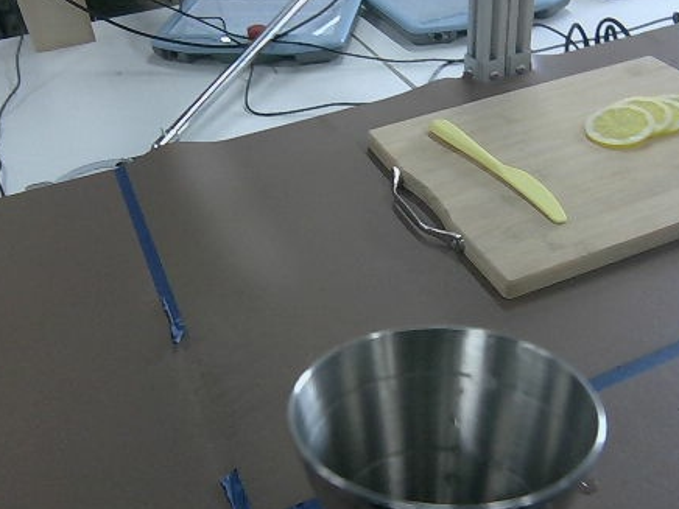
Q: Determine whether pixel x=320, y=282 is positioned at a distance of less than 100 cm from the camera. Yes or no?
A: yes
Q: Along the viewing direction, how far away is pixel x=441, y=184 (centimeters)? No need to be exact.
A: 58 cm
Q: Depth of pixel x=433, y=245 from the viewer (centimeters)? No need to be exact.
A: 55 cm
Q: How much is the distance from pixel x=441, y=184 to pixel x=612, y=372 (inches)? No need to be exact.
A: 8 in
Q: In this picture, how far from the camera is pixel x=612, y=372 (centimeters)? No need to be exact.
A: 44 cm
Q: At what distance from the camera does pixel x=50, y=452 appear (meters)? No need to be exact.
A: 0.43 m
